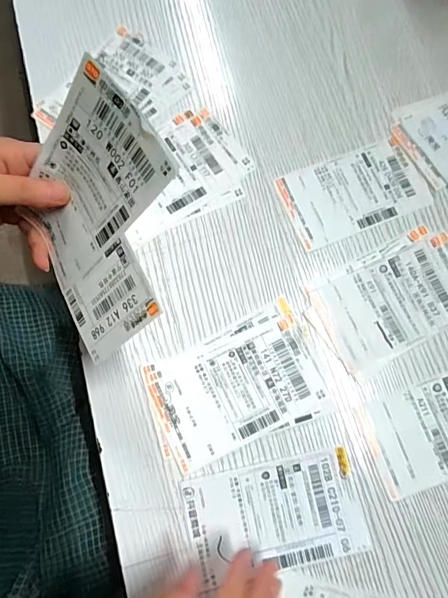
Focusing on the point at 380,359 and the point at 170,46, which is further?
the point at 170,46

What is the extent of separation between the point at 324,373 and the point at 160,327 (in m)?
0.140

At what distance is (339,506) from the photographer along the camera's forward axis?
0.295 m

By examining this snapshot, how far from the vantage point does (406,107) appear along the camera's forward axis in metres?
0.374

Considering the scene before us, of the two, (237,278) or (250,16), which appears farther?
(250,16)

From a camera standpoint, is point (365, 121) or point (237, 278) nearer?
point (237, 278)

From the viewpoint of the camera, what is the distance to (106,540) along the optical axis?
0.349 metres

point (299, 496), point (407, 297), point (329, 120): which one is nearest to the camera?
point (299, 496)

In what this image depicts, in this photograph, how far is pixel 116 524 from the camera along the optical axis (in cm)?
28.7

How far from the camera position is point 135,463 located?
297 millimetres

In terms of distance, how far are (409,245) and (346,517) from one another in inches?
9.02

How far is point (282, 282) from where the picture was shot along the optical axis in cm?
33.2

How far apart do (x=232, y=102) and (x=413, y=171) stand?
18.2 centimetres

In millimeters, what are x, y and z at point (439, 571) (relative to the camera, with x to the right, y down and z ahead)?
(159, 200, 285)

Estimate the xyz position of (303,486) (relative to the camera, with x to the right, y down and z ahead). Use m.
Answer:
(0.061, 0.144, 0.297)

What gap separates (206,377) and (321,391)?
9.4 cm

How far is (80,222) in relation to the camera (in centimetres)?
25.0

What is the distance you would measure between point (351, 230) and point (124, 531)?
0.998 feet

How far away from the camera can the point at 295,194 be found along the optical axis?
1.149 feet

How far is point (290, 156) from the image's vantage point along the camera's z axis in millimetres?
358

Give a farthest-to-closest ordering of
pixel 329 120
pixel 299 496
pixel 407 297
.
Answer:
1. pixel 329 120
2. pixel 407 297
3. pixel 299 496

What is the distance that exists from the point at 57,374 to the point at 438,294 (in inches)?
14.35

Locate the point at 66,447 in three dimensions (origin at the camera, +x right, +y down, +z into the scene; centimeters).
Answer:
(-14.7, 13.8, 36.1)
